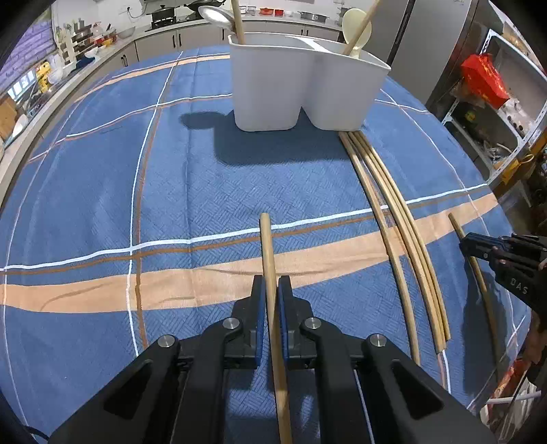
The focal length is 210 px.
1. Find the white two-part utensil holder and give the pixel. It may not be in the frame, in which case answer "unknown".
(301, 89)
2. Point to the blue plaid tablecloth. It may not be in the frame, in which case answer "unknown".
(102, 191)
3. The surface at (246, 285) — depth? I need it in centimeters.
approx. 12.8 cm
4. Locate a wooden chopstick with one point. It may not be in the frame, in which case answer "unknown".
(267, 246)
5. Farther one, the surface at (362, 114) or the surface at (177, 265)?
the surface at (362, 114)
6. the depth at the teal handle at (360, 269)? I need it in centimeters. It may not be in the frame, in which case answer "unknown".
unknown
